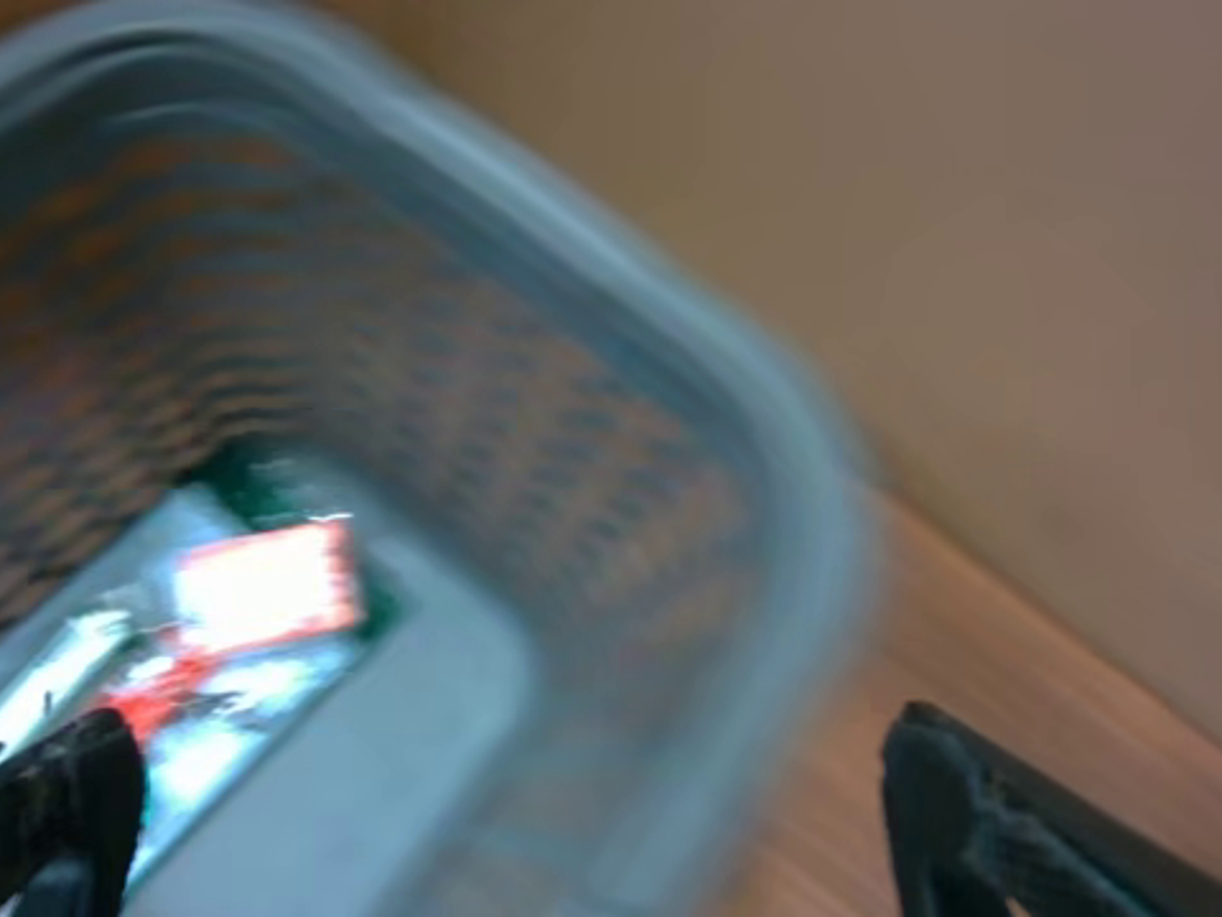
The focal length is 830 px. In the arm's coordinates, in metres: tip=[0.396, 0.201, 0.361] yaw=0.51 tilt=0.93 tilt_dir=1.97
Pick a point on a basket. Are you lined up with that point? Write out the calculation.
Basket: at (169, 243)
Where the gripper would land if lowered straight down: (409, 844)
Gap right in the picture ≈ -0.114 m
Gap up in the picture ≈ 0.210 m
Picture right, in the arm's axes = (cos(yaw), sin(yaw)) = (cos(0.51), sin(0.51)) = (0.873, 0.488)
Picture up, in the arm's axes = (-sin(yaw), cos(yaw)) = (-0.488, 0.873)
Move = gap right * picture right + gap up * picture up = -0.114 * (0.873, 0.488) + 0.210 * (-0.488, 0.873) = (-0.202, 0.128) m
Goal = tip + move = (0.396, 0.201) + (-0.202, 0.128) = (0.194, 0.329) m
Length of the move = sqrt((-0.202)^2 + 0.128^2) = 0.239 m
Lined up (within 0.02 m)? 0.239 >= 0.02, so no
